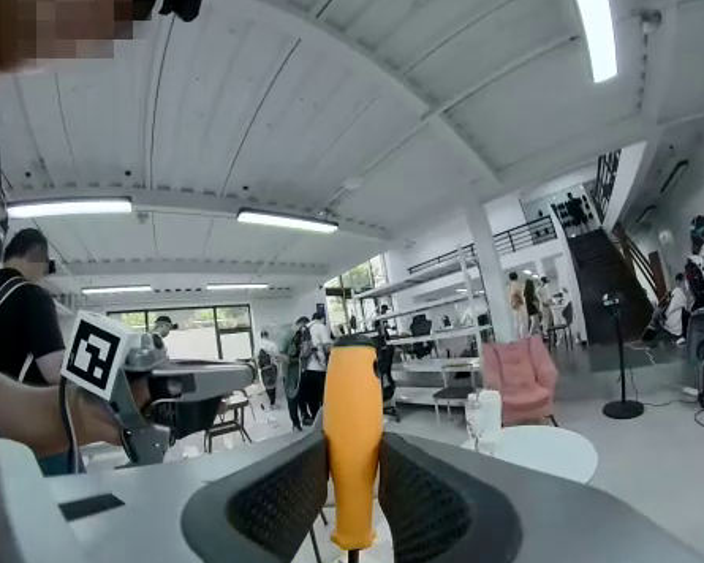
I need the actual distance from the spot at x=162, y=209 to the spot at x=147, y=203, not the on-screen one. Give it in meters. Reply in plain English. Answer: As the crow flies, the spot at x=162, y=209 to the spot at x=147, y=203 is 0.16 m.
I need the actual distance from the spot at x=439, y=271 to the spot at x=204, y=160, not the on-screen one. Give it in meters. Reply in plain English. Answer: As the crow flies, the spot at x=439, y=271 to the spot at x=204, y=160 is 2.91 m.
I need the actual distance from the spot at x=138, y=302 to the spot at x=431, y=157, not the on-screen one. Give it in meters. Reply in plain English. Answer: As the crow flies, the spot at x=138, y=302 to the spot at x=431, y=157 is 6.75 m.
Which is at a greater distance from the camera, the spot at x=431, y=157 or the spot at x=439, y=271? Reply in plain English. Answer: Between the spot at x=431, y=157 and the spot at x=439, y=271, the object deeper in the scene is the spot at x=439, y=271.
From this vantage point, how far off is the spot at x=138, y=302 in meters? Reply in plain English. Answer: The estimated depth of the spot at x=138, y=302 from the camera is 4.79 m.
